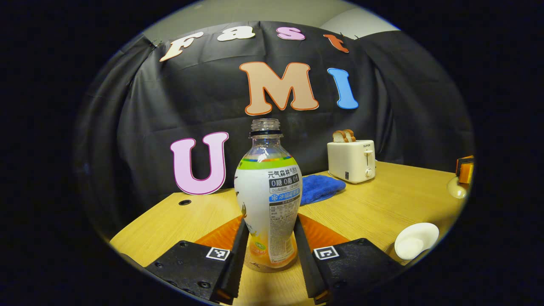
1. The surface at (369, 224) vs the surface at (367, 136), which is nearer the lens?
surface at (369, 224)
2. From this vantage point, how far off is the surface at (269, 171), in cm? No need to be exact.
9
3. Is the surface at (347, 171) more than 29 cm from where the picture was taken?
yes
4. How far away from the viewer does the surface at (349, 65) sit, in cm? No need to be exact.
59
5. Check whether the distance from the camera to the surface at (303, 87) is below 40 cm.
no
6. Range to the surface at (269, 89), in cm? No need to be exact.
53
